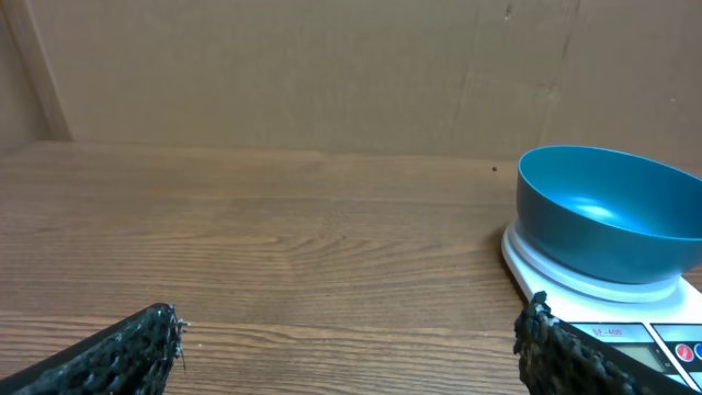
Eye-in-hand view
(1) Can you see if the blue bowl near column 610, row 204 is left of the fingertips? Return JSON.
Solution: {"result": false}
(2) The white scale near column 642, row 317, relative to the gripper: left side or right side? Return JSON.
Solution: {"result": "right"}
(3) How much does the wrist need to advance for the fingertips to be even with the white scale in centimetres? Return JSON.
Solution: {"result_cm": 14.6}
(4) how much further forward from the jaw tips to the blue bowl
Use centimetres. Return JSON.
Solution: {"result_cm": 27.2}
